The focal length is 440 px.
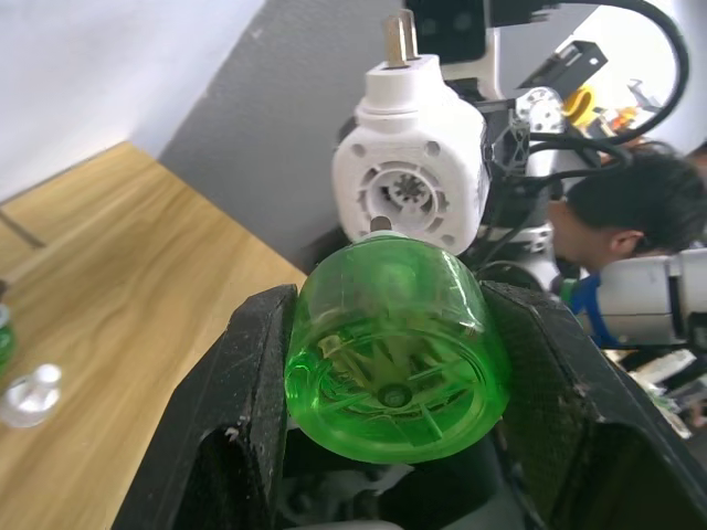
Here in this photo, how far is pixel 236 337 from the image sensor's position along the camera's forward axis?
0.247ft

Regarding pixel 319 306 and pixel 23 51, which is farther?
pixel 23 51

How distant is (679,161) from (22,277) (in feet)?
3.276

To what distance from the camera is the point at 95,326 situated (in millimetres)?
335

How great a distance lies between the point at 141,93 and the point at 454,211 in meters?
0.448

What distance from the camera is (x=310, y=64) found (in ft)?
2.156

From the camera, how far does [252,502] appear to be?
6.4 cm

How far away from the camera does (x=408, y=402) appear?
89mm

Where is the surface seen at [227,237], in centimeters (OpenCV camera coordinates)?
(-15.4, -2.7, 53.5)

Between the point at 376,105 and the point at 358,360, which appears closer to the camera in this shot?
the point at 358,360

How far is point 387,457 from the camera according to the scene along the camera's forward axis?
9.2 cm

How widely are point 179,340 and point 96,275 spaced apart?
0.087 meters

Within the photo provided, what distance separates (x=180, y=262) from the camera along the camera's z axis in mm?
449

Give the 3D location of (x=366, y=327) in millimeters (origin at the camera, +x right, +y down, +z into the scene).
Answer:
(2, 12, 81)

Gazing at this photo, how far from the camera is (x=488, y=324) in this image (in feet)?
0.284

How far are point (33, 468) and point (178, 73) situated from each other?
452 mm

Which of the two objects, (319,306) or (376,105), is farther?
(376,105)

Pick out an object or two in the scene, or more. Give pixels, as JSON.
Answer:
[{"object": "person", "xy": [619, 211]}]
